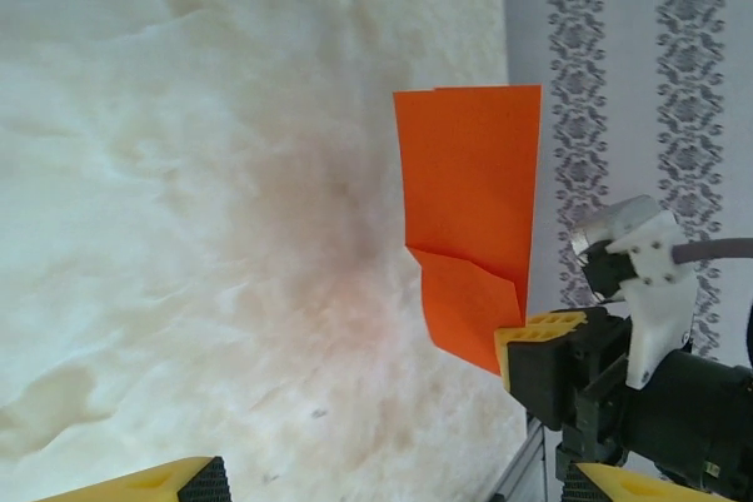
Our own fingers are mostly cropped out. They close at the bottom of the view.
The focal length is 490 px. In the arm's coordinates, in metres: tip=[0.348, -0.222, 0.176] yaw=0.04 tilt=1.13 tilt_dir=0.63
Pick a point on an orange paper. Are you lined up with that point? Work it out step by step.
Orange paper: pixel (473, 213)
Spot straight below the gripper: (6, 414)
Gap right in the picture ≈ 0.192 m
Gap up in the picture ≈ 0.102 m
Picture right, in the arm's axes = (cos(yaw), sin(yaw)) = (cos(0.04), sin(0.04)) = (0.999, 0.040)
Picture up, in the arm's axes = (-sin(yaw), cos(yaw)) = (-0.040, 0.999)
Move = gap right * picture right + gap up * picture up = 0.192 * (0.999, 0.040) + 0.102 * (-0.040, 0.999) = (0.188, 0.110) m
Target = tip + move = (0.348, -0.222) + (0.188, 0.110) = (0.536, -0.112) m
Length of the move = sqrt(0.188^2 + 0.110^2) = 0.218 m
Lined up (within 0.02 m)? 0.218 >= 0.02, so no
